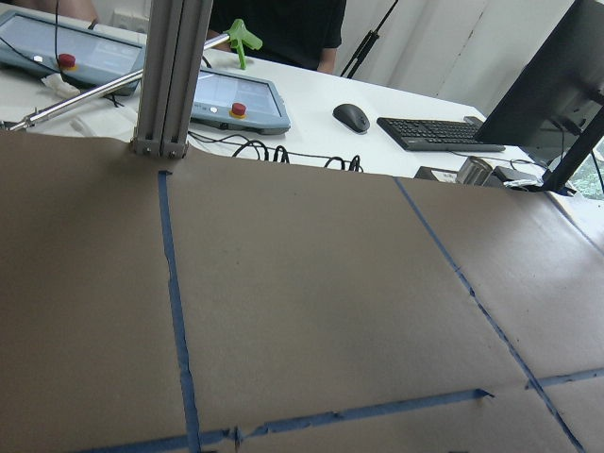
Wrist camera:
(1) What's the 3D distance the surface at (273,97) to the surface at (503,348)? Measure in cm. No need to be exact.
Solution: ~74 centimetres.
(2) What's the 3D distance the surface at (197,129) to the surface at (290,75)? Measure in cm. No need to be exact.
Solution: ~49 centimetres.
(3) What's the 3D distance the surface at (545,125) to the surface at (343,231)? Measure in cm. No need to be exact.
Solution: ~70 centimetres.
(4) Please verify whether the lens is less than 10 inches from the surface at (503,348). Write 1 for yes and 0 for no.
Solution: 0
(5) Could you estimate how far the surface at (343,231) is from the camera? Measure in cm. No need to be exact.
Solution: ~60 centimetres.
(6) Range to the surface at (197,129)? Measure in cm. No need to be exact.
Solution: ~86 centimetres.
